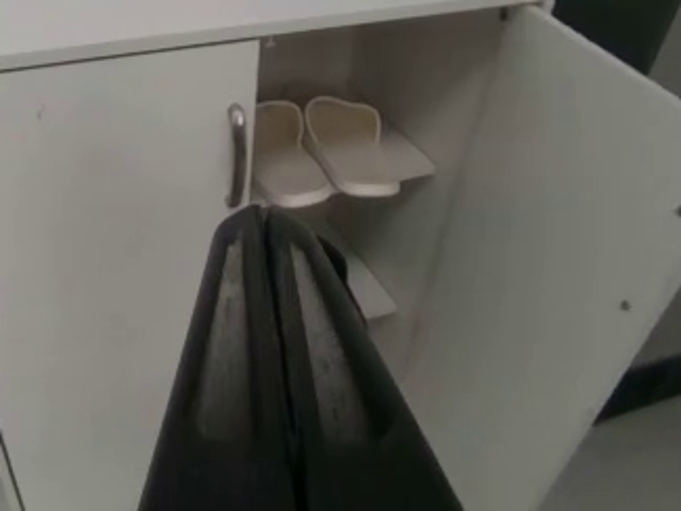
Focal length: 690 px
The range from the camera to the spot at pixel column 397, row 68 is 77.6 centimetres.
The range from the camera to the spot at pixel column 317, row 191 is 65.8 centimetres.
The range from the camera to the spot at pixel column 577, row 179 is 59.5 centimetres.
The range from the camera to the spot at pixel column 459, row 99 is 69.0 centimetres.
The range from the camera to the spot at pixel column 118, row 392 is 62.4 centimetres.
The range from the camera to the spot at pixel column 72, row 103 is 42.3 centimetres.
